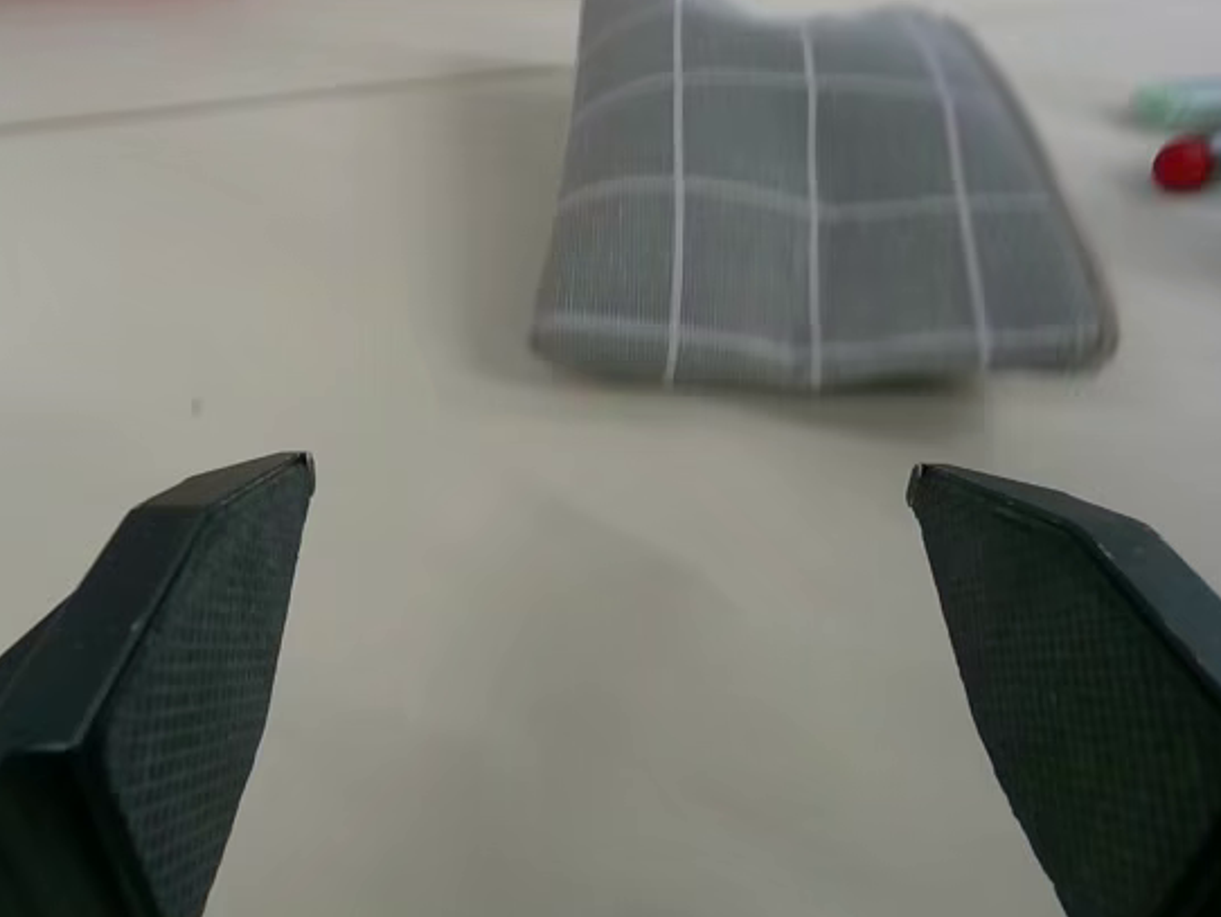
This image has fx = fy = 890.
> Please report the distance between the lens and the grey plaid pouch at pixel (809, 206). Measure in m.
0.198 metres from the camera.
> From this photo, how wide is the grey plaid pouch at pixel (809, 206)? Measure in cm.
roughly 11.3 centimetres
